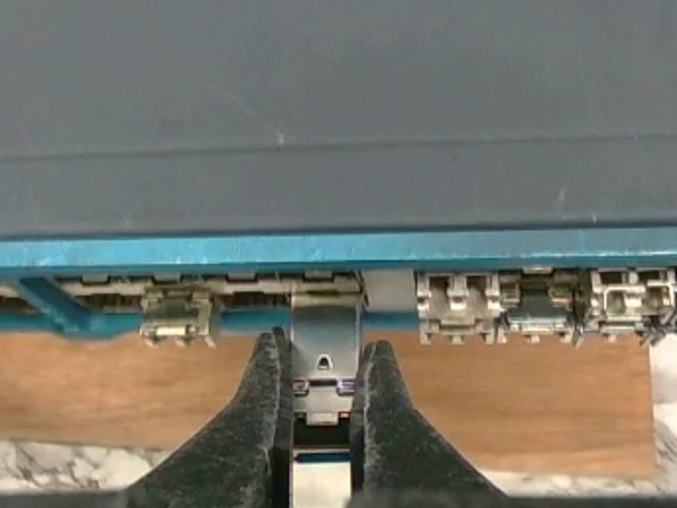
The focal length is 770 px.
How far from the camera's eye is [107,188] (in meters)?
0.137

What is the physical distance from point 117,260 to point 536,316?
0.245ft

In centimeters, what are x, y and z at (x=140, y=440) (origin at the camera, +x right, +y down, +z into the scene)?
(-10.9, 10.3, 43.2)

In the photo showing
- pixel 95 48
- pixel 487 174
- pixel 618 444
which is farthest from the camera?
pixel 618 444

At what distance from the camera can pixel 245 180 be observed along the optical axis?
134mm

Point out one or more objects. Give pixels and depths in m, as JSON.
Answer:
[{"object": "plug", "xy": [325, 355], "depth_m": 0.140}]

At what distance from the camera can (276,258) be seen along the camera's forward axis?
0.418 ft

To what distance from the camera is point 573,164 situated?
0.418 ft

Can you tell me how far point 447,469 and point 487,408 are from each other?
329 mm

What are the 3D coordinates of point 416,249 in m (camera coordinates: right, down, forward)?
(0.013, -0.001, 0.125)

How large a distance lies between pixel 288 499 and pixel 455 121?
7.1 cm

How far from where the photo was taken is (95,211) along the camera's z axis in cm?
13.5

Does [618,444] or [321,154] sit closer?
[321,154]

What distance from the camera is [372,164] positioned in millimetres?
132

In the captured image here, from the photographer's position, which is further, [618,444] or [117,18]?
[618,444]

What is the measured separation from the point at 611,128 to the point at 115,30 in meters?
0.094

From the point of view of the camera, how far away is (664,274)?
0.128 m

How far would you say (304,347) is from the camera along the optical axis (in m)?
0.141
